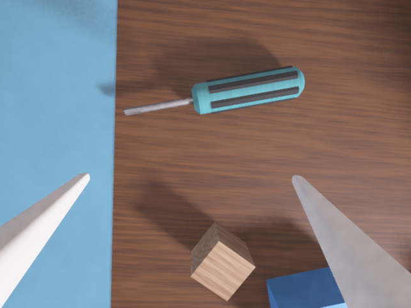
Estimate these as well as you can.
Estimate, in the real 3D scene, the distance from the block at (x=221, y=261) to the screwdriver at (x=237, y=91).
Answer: around 4.0 inches
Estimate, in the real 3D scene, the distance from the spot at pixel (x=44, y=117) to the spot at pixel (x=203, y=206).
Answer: around 4.8 inches
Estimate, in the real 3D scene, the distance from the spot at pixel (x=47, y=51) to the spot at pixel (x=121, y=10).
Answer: around 2.1 inches
